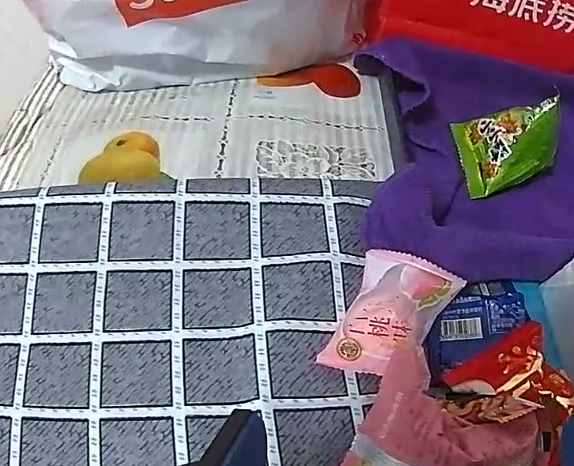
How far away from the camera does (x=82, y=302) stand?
236mm

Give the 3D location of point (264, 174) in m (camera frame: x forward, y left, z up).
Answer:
(0.303, 0.015, 0.036)

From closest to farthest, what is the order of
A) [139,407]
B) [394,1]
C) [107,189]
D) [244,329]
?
[139,407] → [244,329] → [107,189] → [394,1]

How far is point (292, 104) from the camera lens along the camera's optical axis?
34.7 cm

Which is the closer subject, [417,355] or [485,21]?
[417,355]

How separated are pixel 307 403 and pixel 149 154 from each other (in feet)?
0.622

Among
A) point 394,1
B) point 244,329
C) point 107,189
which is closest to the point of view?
point 244,329

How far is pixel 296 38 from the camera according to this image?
1.133ft

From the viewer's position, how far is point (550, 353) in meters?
0.230

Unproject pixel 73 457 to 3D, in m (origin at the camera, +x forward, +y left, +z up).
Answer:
(0.190, 0.104, -0.095)

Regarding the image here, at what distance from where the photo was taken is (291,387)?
216 mm

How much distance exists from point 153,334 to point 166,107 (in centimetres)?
17.9

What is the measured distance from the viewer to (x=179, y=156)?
0.310 metres

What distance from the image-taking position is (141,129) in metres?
0.325

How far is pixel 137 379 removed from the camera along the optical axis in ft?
0.708

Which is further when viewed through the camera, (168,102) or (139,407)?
(168,102)

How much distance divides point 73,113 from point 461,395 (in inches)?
12.70

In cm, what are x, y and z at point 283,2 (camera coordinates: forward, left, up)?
(31.0, 1.0, 15.8)

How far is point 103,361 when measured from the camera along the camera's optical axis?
22.0 centimetres

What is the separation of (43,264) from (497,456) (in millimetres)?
238

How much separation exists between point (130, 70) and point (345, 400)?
0.279 metres

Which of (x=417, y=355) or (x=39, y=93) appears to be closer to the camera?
(x=417, y=355)

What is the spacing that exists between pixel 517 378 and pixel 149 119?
0.286 meters
